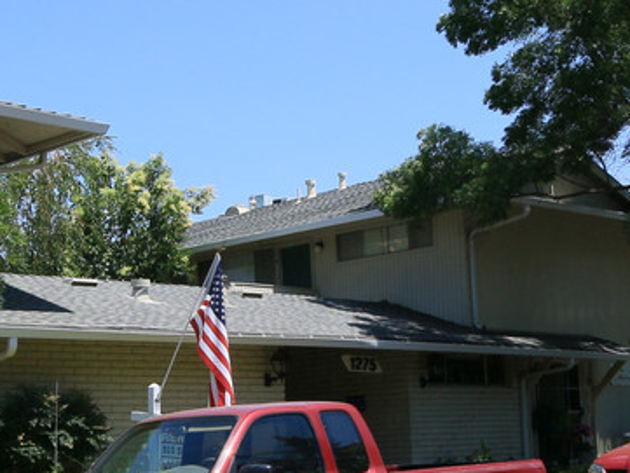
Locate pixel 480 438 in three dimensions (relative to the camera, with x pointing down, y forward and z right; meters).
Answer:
(3.64, 25.67, 2.93)

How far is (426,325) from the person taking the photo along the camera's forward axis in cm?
2555

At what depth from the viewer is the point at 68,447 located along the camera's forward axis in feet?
58.5

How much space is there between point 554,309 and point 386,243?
3.77m

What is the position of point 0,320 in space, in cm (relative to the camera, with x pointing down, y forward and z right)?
(105, 1720, -393)

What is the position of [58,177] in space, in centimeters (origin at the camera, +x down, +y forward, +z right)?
(-152, 3547, -659)

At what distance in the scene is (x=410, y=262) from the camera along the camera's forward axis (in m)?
28.0

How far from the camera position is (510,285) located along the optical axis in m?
28.1

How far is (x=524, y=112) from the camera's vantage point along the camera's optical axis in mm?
23977

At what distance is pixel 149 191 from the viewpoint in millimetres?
37643

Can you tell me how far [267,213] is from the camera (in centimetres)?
3266

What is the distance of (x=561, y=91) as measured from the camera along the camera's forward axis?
75.1 ft

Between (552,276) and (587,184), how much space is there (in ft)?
7.62

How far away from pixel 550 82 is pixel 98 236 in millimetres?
16271

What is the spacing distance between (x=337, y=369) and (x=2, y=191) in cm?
1340

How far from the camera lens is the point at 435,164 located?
24.3 meters
